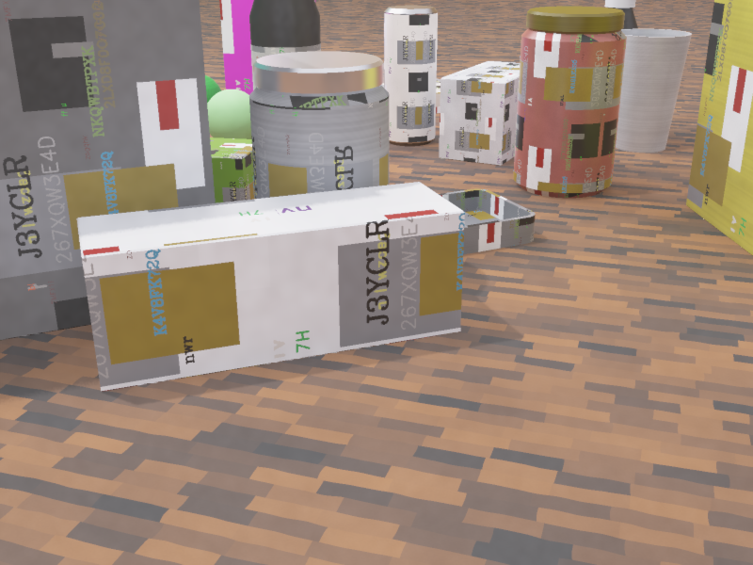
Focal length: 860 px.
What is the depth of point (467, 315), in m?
0.494
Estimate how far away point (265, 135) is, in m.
0.483
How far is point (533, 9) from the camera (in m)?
0.688
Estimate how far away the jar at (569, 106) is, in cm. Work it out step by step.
Physical size ≈ 14.8 cm
Edges: (564, 196), (575, 7)
Apparent size = √((575 − 564)² + (196 − 7)²) = 189 px
Distance = focal length × physical size / apparent size = 860 × 14.8 / 189 = 67.3 cm
